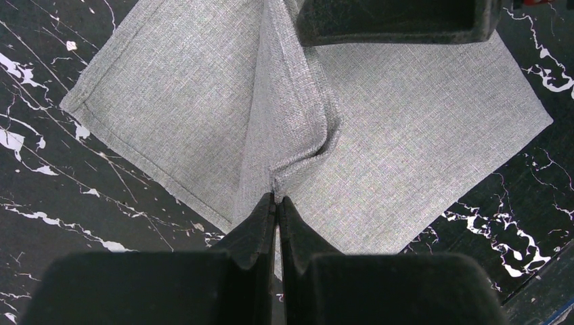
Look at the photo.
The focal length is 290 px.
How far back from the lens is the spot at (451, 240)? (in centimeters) 27.2 cm
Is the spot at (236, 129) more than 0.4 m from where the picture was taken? no
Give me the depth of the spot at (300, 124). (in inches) 5.6 in
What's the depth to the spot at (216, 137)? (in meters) 0.214 m
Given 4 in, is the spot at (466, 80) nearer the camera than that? no
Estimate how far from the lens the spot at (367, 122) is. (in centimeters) 22.2 cm
